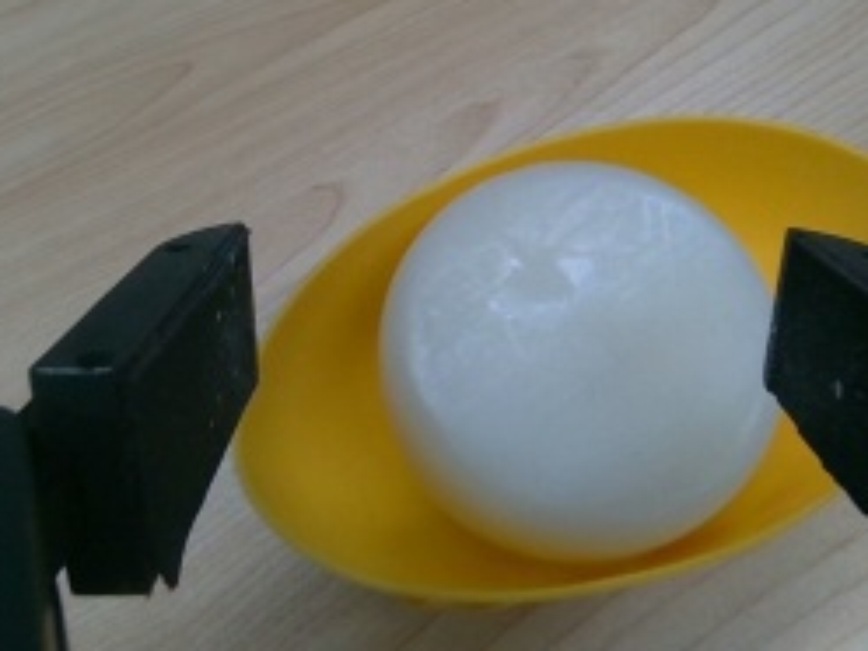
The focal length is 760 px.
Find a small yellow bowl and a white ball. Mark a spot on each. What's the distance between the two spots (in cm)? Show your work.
Small yellow bowl: at (813, 180), depth ~ 14.5 cm
White ball: at (579, 351), depth ~ 11.5 cm
Difference in the image plane ~ 5.8 cm
Depth difference = 14.5 - 11.5 = 3.0 cm
Distance = sqrt(difference in the image plane**2 + depth difference**2) = sqrt(5.8**2 + 3.0**2) = 6.5 cm
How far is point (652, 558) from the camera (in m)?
0.119
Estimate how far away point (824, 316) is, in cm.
8.6
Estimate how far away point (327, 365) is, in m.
0.137
